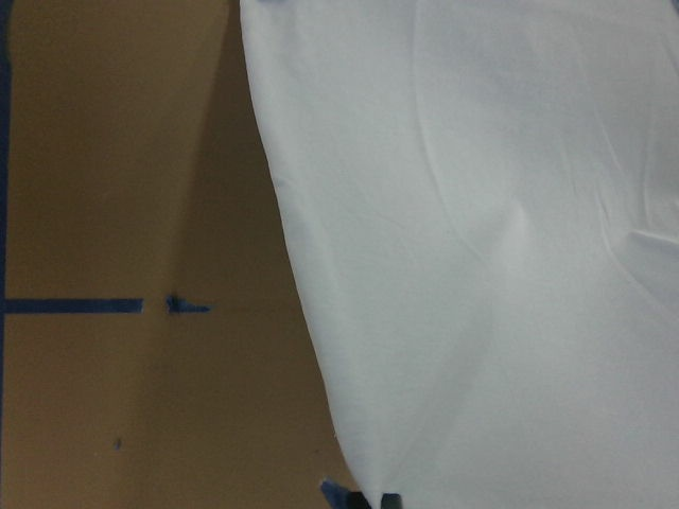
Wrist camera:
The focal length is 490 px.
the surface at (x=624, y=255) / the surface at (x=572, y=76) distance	16.4 centimeters
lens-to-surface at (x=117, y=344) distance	35.0 centimeters
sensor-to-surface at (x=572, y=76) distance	43.2 centimeters
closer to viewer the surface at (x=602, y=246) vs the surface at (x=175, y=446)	The surface at (x=175, y=446)
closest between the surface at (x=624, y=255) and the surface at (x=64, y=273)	The surface at (x=64, y=273)
